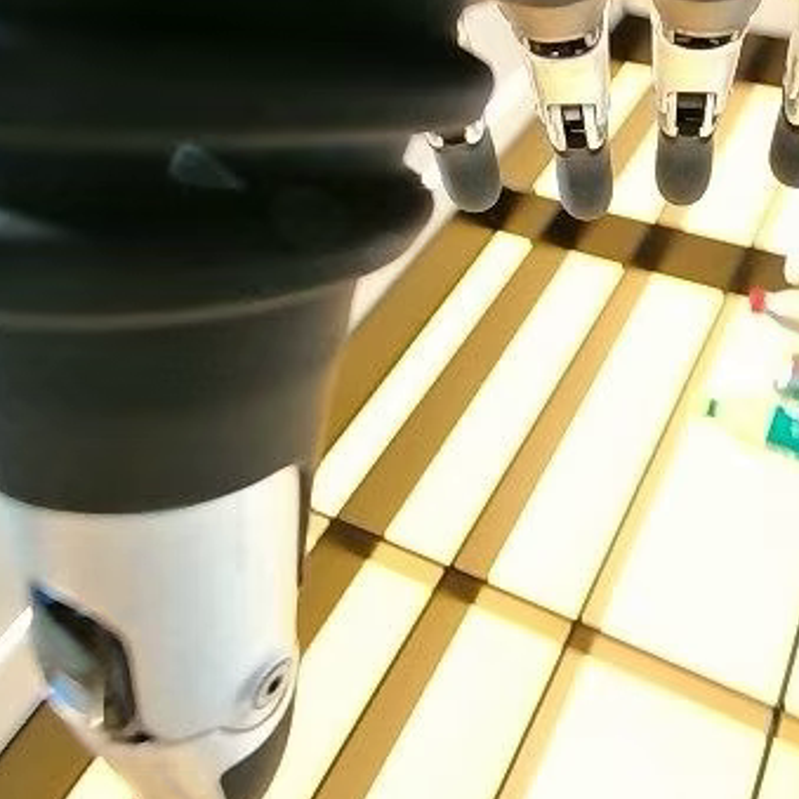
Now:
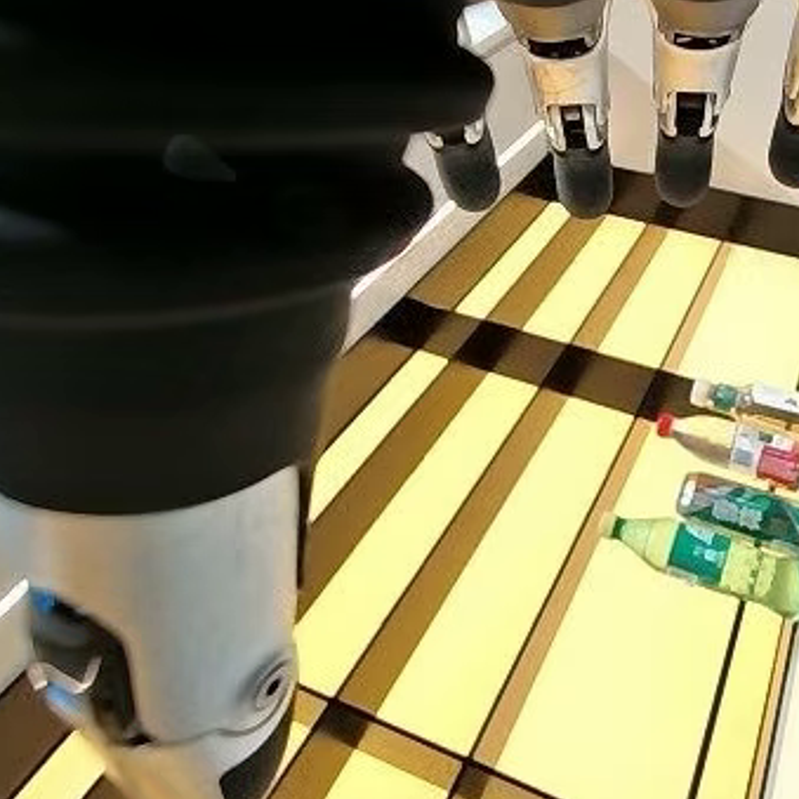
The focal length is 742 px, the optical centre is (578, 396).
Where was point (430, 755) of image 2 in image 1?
[540, 615]
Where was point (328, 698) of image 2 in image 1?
[445, 566]
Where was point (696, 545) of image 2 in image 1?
[793, 425]
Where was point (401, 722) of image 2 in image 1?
[511, 587]
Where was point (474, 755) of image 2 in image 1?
[583, 617]
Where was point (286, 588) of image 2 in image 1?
on the gripper
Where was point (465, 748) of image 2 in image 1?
[574, 611]
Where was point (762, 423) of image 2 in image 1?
out of view
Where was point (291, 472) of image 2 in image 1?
on the gripper
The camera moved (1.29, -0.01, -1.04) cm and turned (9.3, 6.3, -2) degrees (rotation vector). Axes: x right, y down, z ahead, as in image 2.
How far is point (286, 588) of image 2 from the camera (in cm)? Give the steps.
Same point in image 1: it moves with the camera, so can't triangulate
Depth by eye ≈ 7.7 cm
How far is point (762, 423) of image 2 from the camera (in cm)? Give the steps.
Same point in image 1: out of view, so can't triangulate
Depth by eye ≈ 98.3 cm
